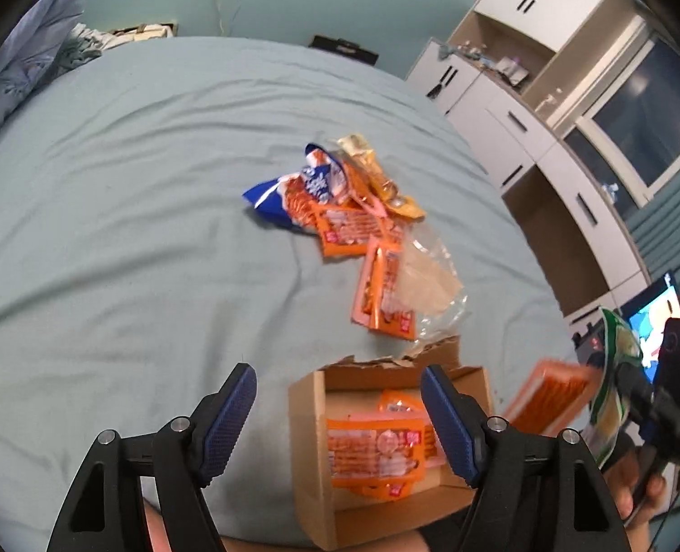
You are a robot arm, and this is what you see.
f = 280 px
Query: If I'm looking through this camera, how far away is point x=358, y=53, in millimetres?
Result: 1246mm.
Query: If I'm looking through this camera, how far away is point x=264, y=497, in millimetres?
Result: 161mm.
Query: If I'm looking through this camera, how far away is point x=375, y=262, in millimetres?
Result: 307mm.
Query: If I'm looking through this camera, how far away is point x=244, y=506, in millimetres?
Result: 151mm.
Query: If I'm looking through this camera, how far away is point x=120, y=264, in millimetres?
Result: 200mm.
Query: If I'm looking through this camera, how far away is point x=541, y=181, in millimetres?
Result: 1013mm.
